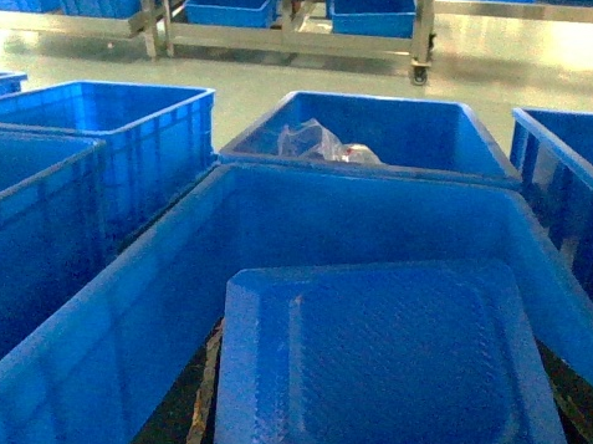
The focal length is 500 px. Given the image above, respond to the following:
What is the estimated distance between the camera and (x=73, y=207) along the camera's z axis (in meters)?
0.573

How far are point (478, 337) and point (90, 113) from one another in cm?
114.2

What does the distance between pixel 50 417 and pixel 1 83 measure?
38.50 inches

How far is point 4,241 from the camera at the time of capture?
46.2 centimetres

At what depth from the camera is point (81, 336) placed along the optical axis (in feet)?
0.957

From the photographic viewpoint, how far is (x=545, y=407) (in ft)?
0.211

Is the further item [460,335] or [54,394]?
[54,394]

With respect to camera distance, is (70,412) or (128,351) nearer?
(70,412)

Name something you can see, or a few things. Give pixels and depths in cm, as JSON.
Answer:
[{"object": "blue tray", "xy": [386, 381], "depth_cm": 6.4}]

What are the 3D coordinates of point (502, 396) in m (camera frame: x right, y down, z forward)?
(0.026, 0.022, 0.064)

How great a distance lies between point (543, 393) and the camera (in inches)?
2.58

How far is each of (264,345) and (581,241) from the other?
2.106ft

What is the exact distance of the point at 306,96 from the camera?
3.242ft

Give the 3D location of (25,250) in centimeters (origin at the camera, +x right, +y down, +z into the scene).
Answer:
(-26.1, 2.7, 49.5)

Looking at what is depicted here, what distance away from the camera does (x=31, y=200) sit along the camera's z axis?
0.498 meters

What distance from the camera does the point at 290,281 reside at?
7.3 cm

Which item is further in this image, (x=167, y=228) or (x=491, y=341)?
(x=167, y=228)

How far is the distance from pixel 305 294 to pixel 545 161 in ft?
2.612
